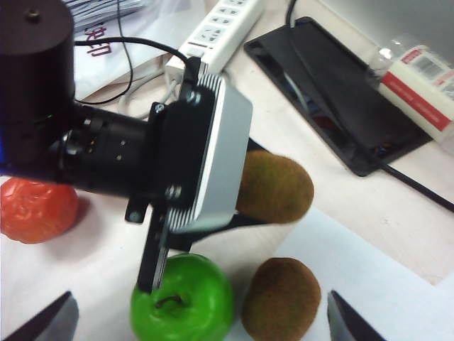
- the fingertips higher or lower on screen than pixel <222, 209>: Lower.
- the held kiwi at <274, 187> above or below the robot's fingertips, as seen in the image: Above.
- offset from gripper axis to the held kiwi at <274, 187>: 3.6 centimetres right and 4.2 centimetres down.
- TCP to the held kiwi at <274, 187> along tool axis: 11.8 centimetres.
